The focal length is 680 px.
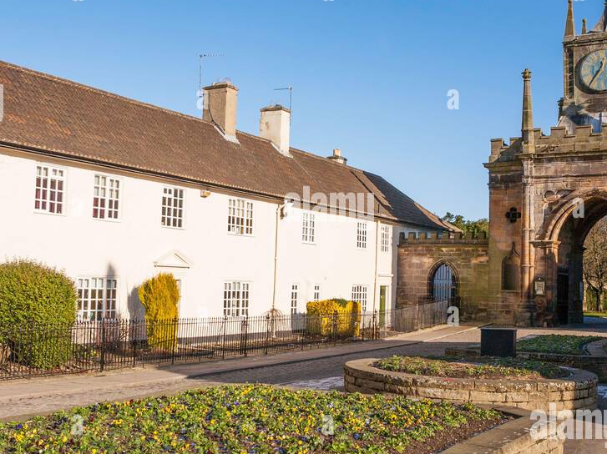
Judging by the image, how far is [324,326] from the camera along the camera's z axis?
27.5 meters

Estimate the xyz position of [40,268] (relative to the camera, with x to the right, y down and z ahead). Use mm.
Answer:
(-6980, 1110, 18253)

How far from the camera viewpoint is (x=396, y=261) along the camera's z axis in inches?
1581

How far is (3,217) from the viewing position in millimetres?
19303

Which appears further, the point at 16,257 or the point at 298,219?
the point at 298,219

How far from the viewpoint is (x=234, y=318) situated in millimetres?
26507

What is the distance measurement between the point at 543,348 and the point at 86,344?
12.7 m

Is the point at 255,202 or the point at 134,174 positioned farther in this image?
the point at 255,202

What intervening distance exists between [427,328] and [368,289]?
410cm

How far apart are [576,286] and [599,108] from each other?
10.5 metres

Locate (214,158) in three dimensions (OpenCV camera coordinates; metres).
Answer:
(-3.65, -2.78, 28.07)

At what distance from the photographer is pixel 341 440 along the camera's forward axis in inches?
299

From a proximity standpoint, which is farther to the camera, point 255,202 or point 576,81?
point 576,81

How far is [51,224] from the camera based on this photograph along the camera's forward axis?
20.4 metres

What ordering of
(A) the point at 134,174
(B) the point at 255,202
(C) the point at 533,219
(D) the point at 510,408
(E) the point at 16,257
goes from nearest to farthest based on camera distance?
1. (D) the point at 510,408
2. (E) the point at 16,257
3. (A) the point at 134,174
4. (B) the point at 255,202
5. (C) the point at 533,219

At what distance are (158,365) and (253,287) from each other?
9125 mm

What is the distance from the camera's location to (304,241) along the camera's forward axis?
3133 centimetres

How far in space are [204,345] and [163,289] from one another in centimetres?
277

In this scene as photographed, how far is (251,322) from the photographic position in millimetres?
27600

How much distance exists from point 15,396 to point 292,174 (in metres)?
21.2

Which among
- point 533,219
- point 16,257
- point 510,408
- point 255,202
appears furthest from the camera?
point 533,219

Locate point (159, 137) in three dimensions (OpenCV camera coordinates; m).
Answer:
(-5.51, -3.44, 26.40)

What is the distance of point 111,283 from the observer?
22048 millimetres
